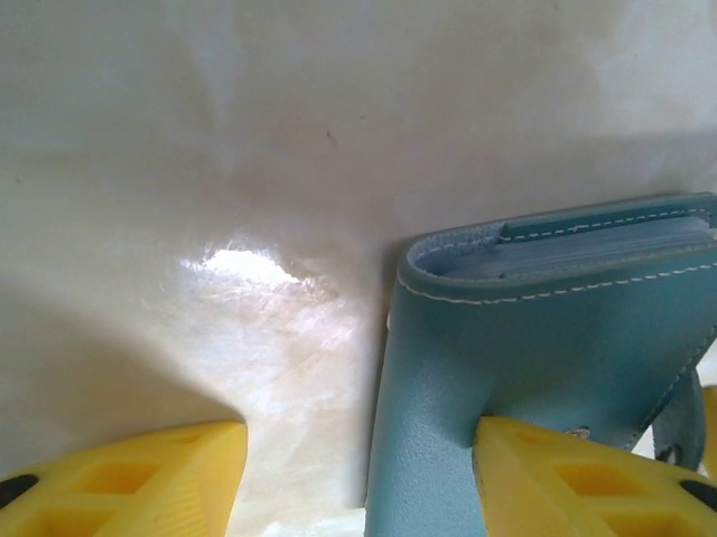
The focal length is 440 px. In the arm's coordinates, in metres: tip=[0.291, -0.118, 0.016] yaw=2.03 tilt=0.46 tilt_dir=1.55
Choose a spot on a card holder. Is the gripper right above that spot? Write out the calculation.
Card holder: at (538, 336)
Where the gripper would land: (342, 408)
Gap right in the picture: about 0.028 m
Gap up in the picture: about 0.031 m
Picture right, in the arm's axes = (cos(yaw), sin(yaw)) = (cos(2.03), sin(2.03)) = (-0.443, 0.896)
Picture up, in the arm's axes = (-sin(yaw), cos(yaw)) = (-0.896, -0.443)
Move = gap right * picture right + gap up * picture up = 0.028 * (-0.443, 0.896) + 0.031 * (-0.896, -0.443) = (-0.040, 0.011) m
New position = tip + move = (0.291, -0.118) + (-0.040, 0.011) = (0.251, -0.107) m
Length of the move = sqrt((-0.040)^2 + 0.011^2) = 0.041 m
Lined up (within 0.02 m)? 0.041 >= 0.02, so no
